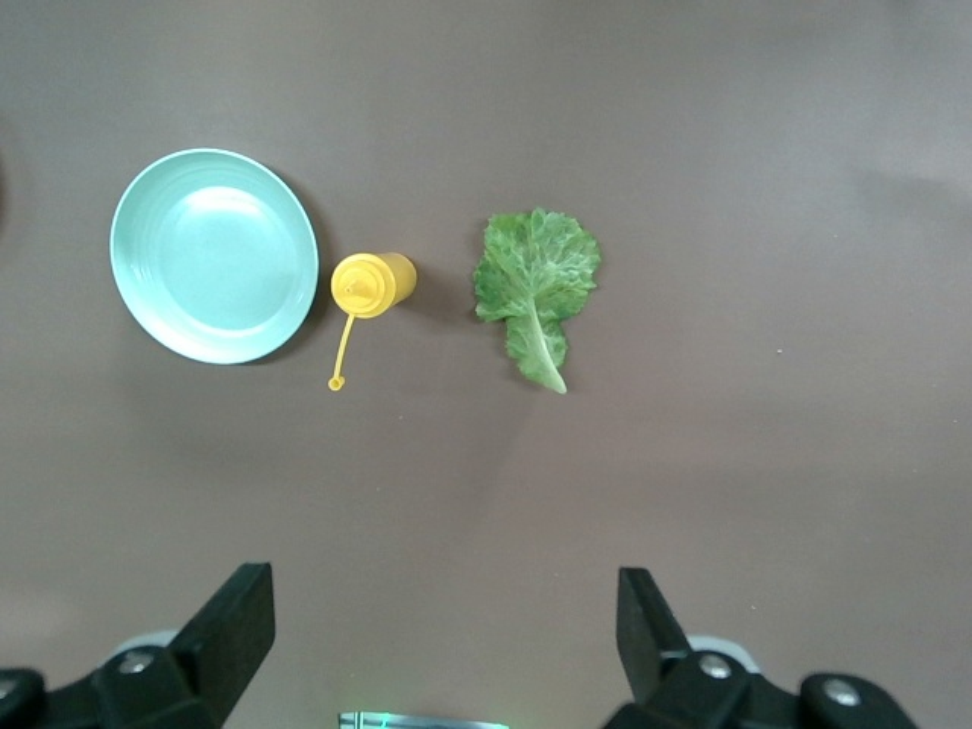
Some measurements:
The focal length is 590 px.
In the gripper frame, where vertically is the green lettuce leaf at 541,258 compared with the gripper's line of pointing, in cm? Answer: Estimate: 11.5 centimeters up.
Quick one: lateral offset from the jaws to the yellow squeeze bottle at 369,281, in cm? Answer: Roughly 7.2 centimeters left for the yellow squeeze bottle at 369,281.
In the end effector frame, what up/down move lines me up with the yellow squeeze bottle at 369,281, in cm? Answer: 9.0 centimeters up in the tool frame.
Work out how far left or right the green lettuce leaf at 541,258 is from the claw. (Unit: cm) Answer: Something like 6.3 centimeters right.
Does the TCP fall short of the yellow squeeze bottle at 369,281 after 20 centimeters along its heading? (Y/N) Answer: Y.
